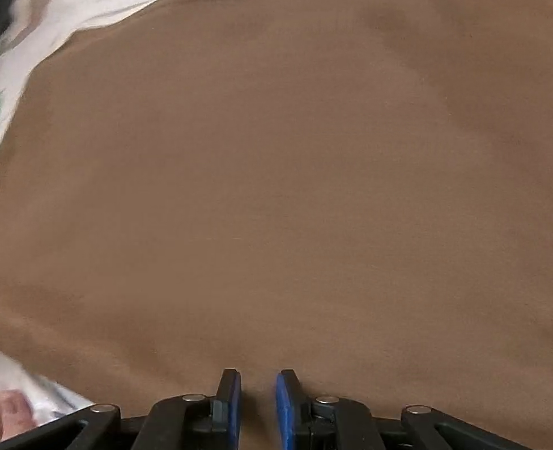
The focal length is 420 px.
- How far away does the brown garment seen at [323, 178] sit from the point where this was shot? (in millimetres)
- Around 218 mm.
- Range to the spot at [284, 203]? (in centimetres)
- Close to 21.9 cm.
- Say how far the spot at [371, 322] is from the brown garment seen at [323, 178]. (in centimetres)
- Close to 8.0 cm.
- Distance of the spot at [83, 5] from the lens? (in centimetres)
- Estimated at 44.3 cm.
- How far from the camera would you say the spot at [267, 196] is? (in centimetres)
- About 22.5 cm from the camera.
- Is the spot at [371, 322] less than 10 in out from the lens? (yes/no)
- Yes.
